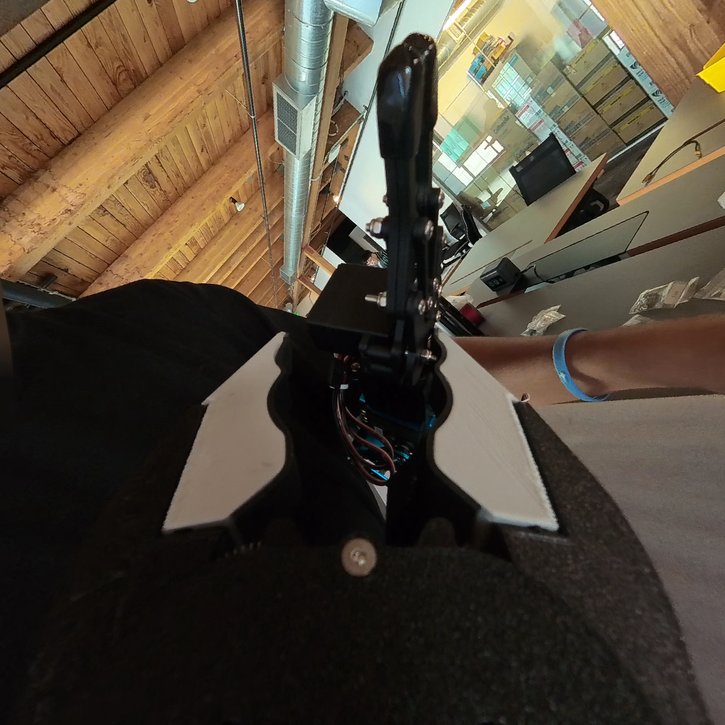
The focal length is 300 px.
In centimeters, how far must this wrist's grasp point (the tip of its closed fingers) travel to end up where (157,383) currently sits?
19.9

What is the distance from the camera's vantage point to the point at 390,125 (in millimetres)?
72

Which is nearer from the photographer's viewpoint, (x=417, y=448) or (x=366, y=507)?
(x=417, y=448)

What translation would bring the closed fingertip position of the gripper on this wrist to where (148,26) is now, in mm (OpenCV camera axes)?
(-1388, -2164, 1823)

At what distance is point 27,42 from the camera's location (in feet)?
5.190

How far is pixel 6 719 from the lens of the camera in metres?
0.138

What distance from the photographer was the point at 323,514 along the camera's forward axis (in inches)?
10.50

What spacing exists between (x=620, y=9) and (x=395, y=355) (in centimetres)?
277.2

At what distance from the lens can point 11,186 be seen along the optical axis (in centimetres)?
194.1

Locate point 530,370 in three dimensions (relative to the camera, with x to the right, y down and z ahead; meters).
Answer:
(0.137, 0.006, 0.249)

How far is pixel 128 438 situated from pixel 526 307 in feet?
2.158

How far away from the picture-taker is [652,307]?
1.204 feet

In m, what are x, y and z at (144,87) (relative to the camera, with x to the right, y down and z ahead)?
(-1.561, -1.965, 2.173)

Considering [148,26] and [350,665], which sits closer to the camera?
[350,665]

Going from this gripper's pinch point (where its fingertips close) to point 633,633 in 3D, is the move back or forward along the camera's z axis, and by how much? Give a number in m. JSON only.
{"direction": "back", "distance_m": 0.106}

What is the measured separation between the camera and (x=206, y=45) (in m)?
2.284

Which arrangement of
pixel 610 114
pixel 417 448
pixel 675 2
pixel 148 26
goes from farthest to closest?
pixel 610 114 → pixel 148 26 → pixel 675 2 → pixel 417 448

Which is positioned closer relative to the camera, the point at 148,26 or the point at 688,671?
the point at 688,671

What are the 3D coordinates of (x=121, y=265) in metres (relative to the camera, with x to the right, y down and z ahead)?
(-2.488, -1.003, 3.139)

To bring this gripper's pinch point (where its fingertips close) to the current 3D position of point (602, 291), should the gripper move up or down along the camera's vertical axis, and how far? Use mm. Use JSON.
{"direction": "up", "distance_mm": 92}

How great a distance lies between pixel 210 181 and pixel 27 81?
5.807 feet

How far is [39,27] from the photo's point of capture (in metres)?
1.578

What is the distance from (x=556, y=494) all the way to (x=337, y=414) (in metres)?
0.116

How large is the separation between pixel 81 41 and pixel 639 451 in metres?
3.066

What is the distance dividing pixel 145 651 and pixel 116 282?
406.2 cm

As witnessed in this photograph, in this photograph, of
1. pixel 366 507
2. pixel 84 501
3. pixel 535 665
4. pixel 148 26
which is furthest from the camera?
pixel 148 26

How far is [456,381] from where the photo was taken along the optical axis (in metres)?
0.098
